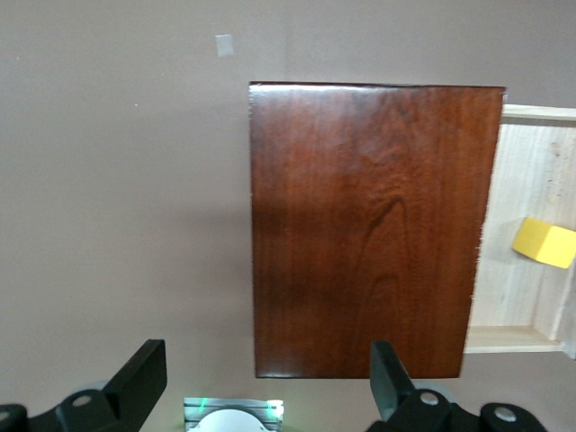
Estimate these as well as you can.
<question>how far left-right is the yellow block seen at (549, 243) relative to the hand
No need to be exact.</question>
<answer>Right 34cm.</answer>
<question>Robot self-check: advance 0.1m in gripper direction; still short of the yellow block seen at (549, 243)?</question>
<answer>Yes.</answer>
